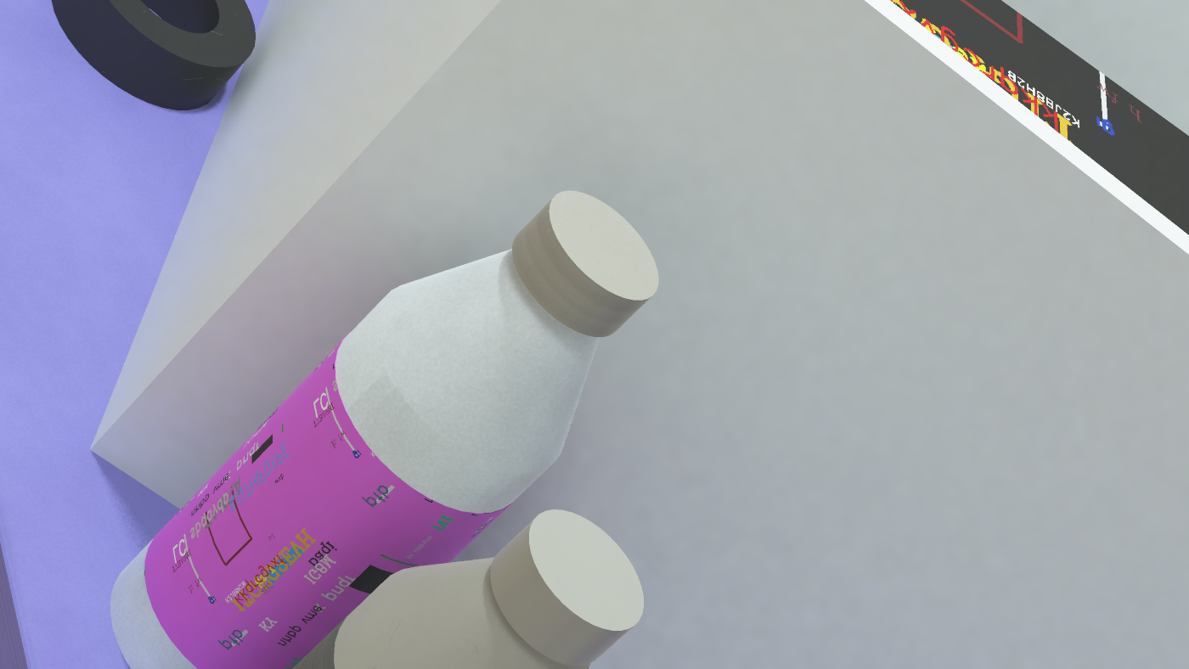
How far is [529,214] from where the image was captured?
683 mm

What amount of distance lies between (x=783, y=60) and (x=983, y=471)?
12.1 cm

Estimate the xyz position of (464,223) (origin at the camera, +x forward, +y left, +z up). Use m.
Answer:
(0.686, 0.030, 0.025)

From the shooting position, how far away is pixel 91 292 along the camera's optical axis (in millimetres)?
775

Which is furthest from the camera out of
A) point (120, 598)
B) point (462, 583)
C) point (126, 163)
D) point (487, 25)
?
point (126, 163)

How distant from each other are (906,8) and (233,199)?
0.182 m

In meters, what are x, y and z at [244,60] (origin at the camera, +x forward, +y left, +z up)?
(0.856, 0.100, 0.078)

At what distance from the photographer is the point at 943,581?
732 mm

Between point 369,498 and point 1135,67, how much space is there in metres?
0.371

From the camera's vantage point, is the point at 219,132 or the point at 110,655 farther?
the point at 219,132

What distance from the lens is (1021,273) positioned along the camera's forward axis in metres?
0.678

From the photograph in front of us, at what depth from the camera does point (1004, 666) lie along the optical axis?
74.5 centimetres

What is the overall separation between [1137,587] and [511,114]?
196mm

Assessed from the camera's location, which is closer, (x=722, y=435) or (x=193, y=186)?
(x=722, y=435)

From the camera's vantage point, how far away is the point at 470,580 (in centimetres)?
61.6

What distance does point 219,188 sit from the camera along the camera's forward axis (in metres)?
0.801

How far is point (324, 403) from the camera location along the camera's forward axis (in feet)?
2.157
